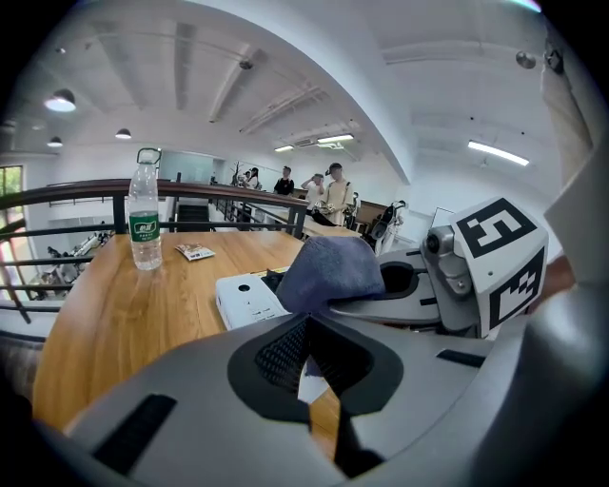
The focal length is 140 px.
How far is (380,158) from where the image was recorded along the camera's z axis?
12.200ft

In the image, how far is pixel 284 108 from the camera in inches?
113.86

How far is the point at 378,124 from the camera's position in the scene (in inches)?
55.30

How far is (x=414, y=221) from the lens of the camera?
3296 mm

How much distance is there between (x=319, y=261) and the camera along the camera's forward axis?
0.359ft

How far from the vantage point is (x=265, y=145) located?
201.32 inches

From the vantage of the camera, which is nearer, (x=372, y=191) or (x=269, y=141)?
(x=372, y=191)

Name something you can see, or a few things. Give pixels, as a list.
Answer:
- bottle (145, 224)

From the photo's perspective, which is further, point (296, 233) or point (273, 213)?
point (273, 213)

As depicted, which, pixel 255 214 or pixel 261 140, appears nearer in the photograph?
pixel 255 214

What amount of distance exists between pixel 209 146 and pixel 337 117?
422.1cm

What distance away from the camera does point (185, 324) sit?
0.212 meters

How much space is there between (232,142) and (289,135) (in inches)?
82.87

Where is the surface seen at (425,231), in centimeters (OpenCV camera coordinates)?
(316.3, -28.0, 310.5)

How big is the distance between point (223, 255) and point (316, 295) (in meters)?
0.506

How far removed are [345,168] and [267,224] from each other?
4.460 m

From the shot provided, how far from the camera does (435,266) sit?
0.102 metres

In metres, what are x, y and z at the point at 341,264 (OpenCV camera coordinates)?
(0.030, 0.018, 0.114)
